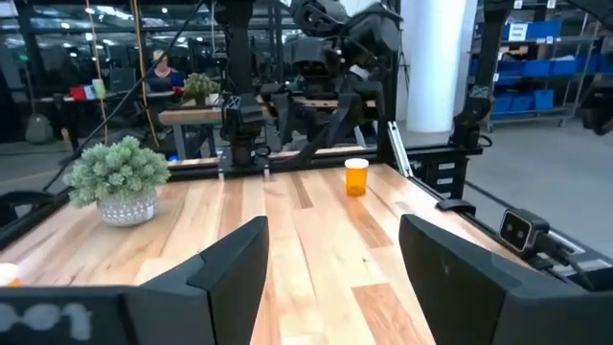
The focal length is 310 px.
- nearer of the spot at (582,193) and the spot at (26,99): The spot at (582,193).
- range to the spot at (166,239): 1.6 ft.
- depth to the spot at (39,57): 12.6 ft.
- far object the spot at (79,101) vs the spot at (386,124): The spot at (79,101).
- est. distance the spot at (79,101) to the spot at (582,193): 17.4 ft.
- the spot at (174,118) z-depth: 6.4 ft.
- the spot at (166,239) to the spot at (174,118) straight line: 5.4 ft.
- 3D dist the spot at (386,124) to the spot at (39,57): 16.1 ft.
